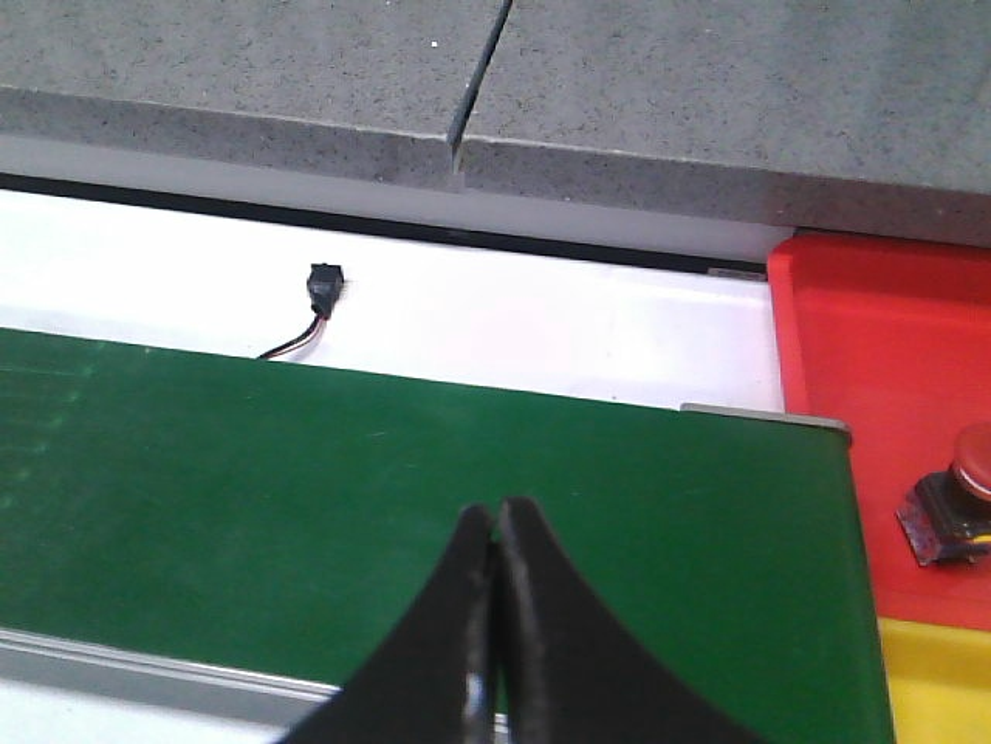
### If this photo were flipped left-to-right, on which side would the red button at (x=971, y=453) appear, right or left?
left

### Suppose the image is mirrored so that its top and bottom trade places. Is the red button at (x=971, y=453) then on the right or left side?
right

